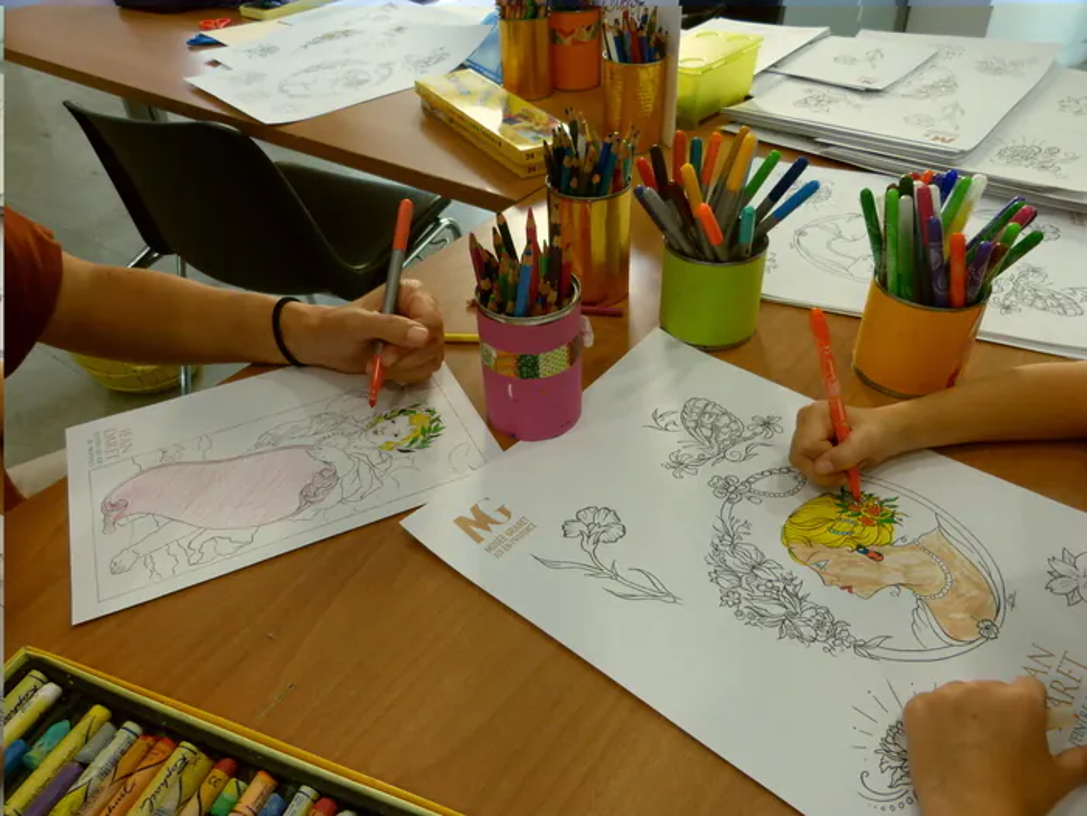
- Determine whether the pink decorated can is narrower than 0.1 metres.
[A] Yes [B] No
- A
- Before I pick it up, is the orange cup with pencils at x=913, y=344 wider than 0.14 metres?
[A] Yes [B] No
- B
- Tell me the actual length of the red marker at x=392, y=291.
[A] 0.218 metres [B] 0.151 metres
- B
- Is it the pink decorated can or the paper with sketches at x=252, y=477 that's larger?
[A] the pink decorated can [B] the paper with sketches
- B
- Do you know how wide the red marker at x=392, y=291 is?
- 0.010 metres
- How far apart are the red marker at x=392, y=291 and the paper with sketches at x=252, y=477 in real space, point to point?
[A] 0.169 metres [B] 0.080 metres [C] 0.038 metres
- A
